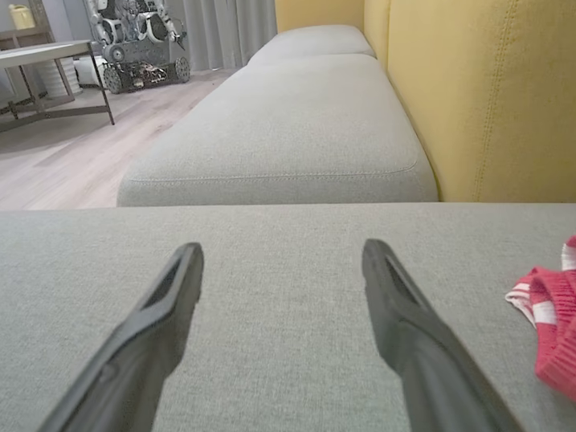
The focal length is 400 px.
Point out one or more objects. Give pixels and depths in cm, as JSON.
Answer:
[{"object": "yellow backrest", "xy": [565, 53], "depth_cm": 45.7}]

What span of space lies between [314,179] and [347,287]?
0.34 m

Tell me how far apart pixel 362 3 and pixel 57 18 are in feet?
8.78

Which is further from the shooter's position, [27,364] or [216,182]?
[216,182]

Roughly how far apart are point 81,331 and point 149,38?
3.42m

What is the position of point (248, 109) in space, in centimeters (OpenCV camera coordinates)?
(-8.7, -23.4, 87.1)

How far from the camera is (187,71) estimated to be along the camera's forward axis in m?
3.32

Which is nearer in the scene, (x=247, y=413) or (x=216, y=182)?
(x=247, y=413)

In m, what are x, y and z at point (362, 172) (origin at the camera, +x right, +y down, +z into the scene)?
(0.118, -0.069, 0.629)

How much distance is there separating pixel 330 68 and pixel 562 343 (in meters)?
1.15

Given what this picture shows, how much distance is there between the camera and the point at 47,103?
2886 millimetres

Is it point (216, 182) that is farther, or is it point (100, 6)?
point (100, 6)

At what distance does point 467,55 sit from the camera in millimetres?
544

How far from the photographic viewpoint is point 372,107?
0.85m

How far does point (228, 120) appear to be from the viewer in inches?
31.96

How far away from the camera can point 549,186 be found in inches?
21.12

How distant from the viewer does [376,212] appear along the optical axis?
43.4 centimetres

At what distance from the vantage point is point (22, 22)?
268.2cm
